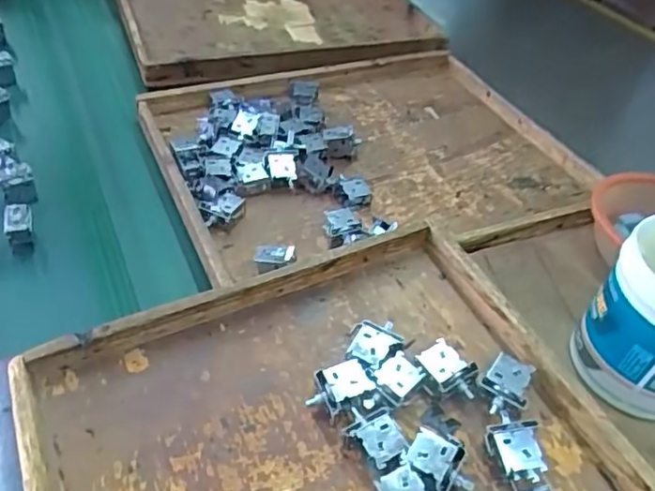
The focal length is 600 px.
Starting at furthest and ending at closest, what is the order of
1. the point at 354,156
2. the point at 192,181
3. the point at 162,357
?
the point at 354,156
the point at 192,181
the point at 162,357

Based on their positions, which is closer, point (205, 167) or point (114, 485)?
point (114, 485)

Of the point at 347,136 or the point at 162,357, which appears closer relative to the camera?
the point at 162,357

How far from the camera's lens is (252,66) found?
2.674 ft

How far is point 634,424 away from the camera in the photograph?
49.8 cm

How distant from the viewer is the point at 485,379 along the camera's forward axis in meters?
0.48

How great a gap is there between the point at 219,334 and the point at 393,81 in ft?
1.62

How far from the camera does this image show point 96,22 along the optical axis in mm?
1026

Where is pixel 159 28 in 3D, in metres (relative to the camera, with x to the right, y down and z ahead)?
(-0.253, -0.328, 0.910)

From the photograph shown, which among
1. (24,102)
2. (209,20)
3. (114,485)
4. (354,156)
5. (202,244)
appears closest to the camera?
(114,485)

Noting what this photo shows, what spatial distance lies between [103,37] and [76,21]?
55mm

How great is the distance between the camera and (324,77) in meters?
0.83

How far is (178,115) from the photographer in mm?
775

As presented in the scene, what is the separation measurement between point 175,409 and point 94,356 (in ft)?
0.27

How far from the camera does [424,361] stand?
19.12 inches

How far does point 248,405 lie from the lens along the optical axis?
48.2cm

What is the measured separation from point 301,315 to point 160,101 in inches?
15.54

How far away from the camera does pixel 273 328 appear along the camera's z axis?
1.734 feet

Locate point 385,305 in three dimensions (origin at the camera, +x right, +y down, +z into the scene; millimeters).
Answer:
(52, 55, 542)

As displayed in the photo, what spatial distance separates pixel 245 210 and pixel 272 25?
1.297 ft

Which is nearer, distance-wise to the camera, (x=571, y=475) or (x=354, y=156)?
(x=571, y=475)

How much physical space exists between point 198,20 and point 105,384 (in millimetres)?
633

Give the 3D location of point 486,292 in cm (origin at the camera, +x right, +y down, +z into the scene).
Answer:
(13.8, 4.1, 52.2)
